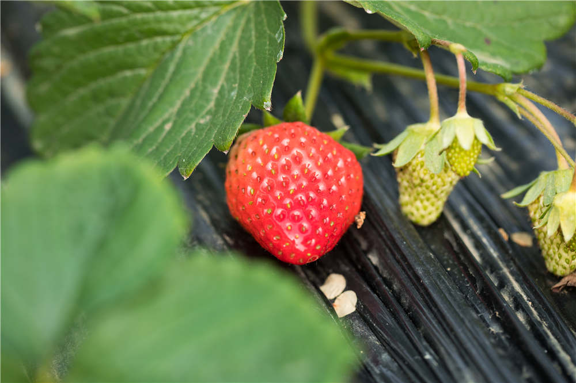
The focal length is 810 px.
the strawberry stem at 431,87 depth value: 0.203 m
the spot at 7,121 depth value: 0.264 m
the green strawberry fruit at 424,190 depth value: 0.203 m
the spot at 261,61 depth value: 0.204 m
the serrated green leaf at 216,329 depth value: 0.140 m
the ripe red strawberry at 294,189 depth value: 0.193 m
